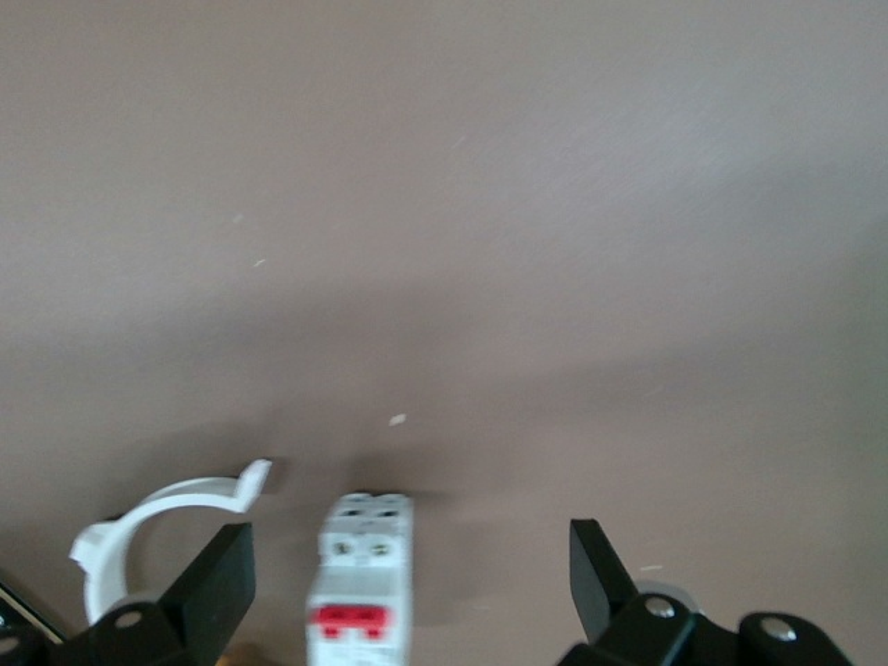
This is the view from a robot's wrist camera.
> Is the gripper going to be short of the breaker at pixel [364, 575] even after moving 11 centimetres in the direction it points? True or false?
False.
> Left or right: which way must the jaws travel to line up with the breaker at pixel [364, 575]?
I'm going with left.
